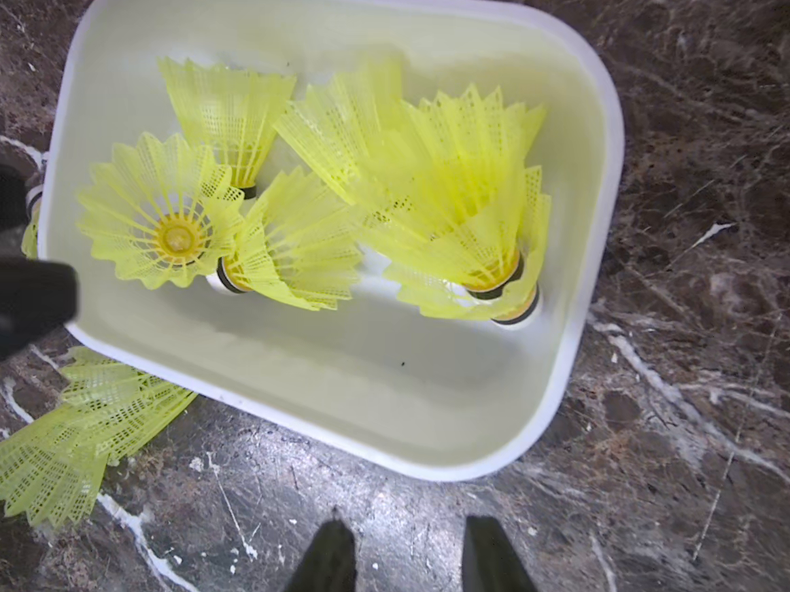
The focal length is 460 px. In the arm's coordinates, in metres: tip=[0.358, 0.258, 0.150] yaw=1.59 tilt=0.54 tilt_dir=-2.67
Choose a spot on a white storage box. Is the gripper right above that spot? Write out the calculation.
White storage box: pixel (432, 395)
Going straight down, the gripper lands at: (480, 400)
Error right in the picture ≈ -0.024 m
Error up in the picture ≈ 0.000 m
Picture right, in the arm's axes = (cos(yaw), sin(yaw)) = (cos(1.59), sin(1.59)) = (-0.019, 1.000)
Picture up, in the arm's axes = (-sin(yaw), cos(yaw)) = (-1.000, -0.019)
Move = error right * picture right + error up * picture up = -0.024 * (-0.019, 1.000) + 0.000 * (-1.000, -0.019) = (0.000, -0.024) m
Target = tip + move = (0.358, 0.258) + (0.000, -0.024) = (0.358, 0.234) m
Length of the move = sqrt(0.000^2 + (-0.024)^2) = 0.024 m
Lined up (within 0.02 m)? 0.024 >= 0.02, so no
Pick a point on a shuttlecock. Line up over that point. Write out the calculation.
Shuttlecock: pixel (160, 220)
Going straight down, the gripper lands at: (480, 400)
Error right in the picture ≈ -0.146 m
Error up in the picture ≈ 0.079 m
Picture right, in the arm's axes = (cos(yaw), sin(yaw)) = (cos(1.59), sin(1.59)) = (-0.019, 1.000)
Picture up, in the arm's axes = (-sin(yaw), cos(yaw)) = (-1.000, -0.019)
Move = error right * picture right + error up * picture up = -0.146 * (-0.019, 1.000) + 0.079 * (-1.000, -0.019) = (-0.076, -0.148) m
Target = tip + move = (0.358, 0.258) + (-0.076, -0.148) = (0.282, 0.110) m
Length of the move = sqrt((-0.076)^2 + (-0.148)^2) = 0.166 m
Lined up before moving (within 0.02 m)? 0.166 >= 0.02, so no
